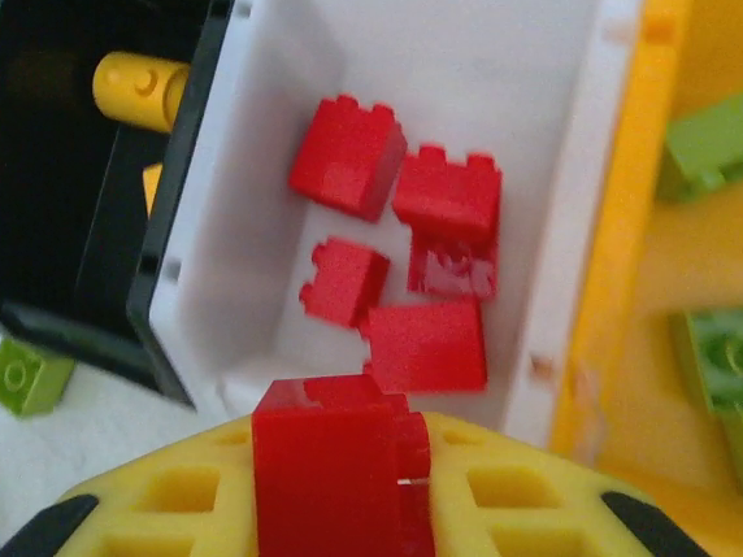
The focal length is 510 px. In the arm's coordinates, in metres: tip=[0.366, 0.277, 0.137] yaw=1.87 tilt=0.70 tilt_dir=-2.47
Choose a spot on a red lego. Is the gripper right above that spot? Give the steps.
Red lego: at (338, 473)
Spot straight below the gripper: (346, 439)
Gap right in the picture ≈ 0.009 m
Gap up in the picture ≈ 0.001 m
Picture right, in the arm's axes = (cos(yaw), sin(yaw)) = (cos(1.87), sin(1.87)) = (-0.295, 0.956)
Picture up, in the arm's axes = (-sin(yaw), cos(yaw)) = (-0.956, -0.295)
Move = gap right * picture right + gap up * picture up = 0.009 * (-0.295, 0.956) + 0.001 * (-0.956, -0.295) = (-0.004, 0.008) m
Target = tip + move = (0.366, 0.277) + (-0.004, 0.008) = (0.362, 0.285) m
Length of the move = sqrt((-0.004)^2 + 0.008^2) = 0.009 m
Lined up (within 0.02 m)? 0.009 < 0.02, so yes
